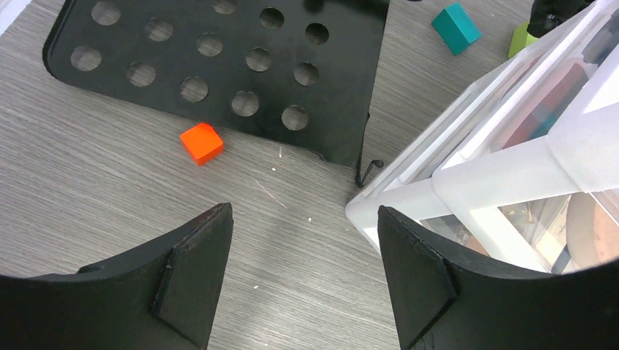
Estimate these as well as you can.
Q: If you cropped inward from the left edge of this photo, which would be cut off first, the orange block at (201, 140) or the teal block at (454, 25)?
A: The orange block
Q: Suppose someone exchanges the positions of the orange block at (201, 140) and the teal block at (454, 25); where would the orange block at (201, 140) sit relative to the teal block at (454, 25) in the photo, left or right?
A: Right
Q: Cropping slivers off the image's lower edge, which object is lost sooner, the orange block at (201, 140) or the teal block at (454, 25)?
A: The orange block
